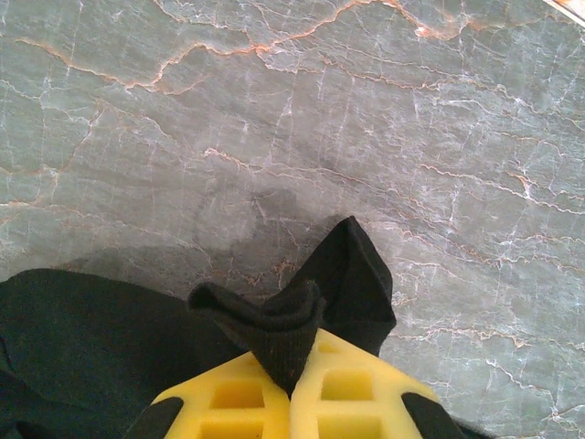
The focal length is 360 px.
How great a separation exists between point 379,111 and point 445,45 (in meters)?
0.06

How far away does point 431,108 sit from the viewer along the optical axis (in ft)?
0.70

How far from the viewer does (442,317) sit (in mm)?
221

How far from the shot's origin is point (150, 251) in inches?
8.34

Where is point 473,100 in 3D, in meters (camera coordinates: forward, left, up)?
(0.216, -0.112, 0.073)

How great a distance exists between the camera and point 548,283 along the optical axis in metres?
0.22

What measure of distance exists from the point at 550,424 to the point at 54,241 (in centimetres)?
32.7

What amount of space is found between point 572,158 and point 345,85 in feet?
0.48

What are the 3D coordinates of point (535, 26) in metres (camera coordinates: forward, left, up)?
(0.215, -0.149, 0.117)

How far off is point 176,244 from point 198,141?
0.204 ft

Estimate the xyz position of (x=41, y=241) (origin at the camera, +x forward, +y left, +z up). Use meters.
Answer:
(0.209, 0.145, -0.013)

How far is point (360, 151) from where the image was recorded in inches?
8.43

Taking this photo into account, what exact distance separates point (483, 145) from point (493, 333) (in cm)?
11.6

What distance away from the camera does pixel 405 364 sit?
0.727 feet

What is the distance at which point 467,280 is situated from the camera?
0.22 meters

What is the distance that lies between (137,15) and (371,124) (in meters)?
0.15

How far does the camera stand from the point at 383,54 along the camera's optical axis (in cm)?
21.2

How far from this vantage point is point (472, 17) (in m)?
0.21
